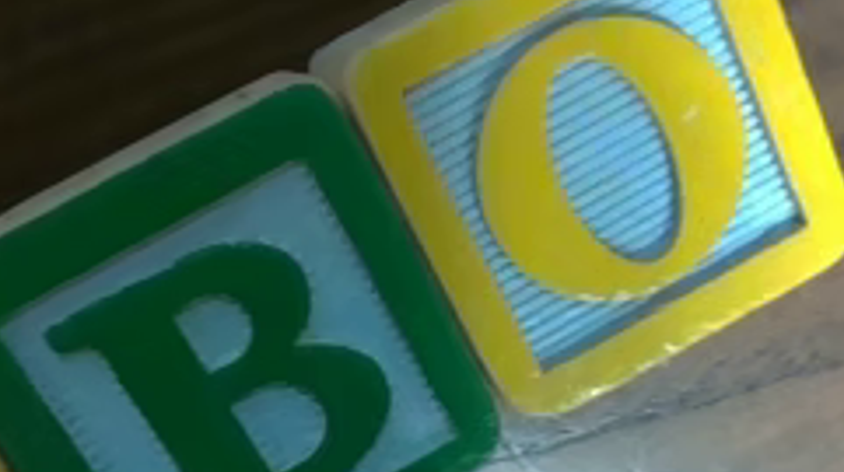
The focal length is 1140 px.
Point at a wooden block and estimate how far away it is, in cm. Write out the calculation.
Location: (579, 89)
Endpoints: (420, 244), (794, 44)
Span in the image = √((794 - 420)² + (244 - 44)²) = 424 px
True span ≈ 3.0 cm
Depth = focal length · true span / span in the image = 1140 · 3.0 / 424 = 8.1 cm
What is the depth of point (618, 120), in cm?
7.9
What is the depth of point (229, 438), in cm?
7.8
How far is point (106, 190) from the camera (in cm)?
7.2
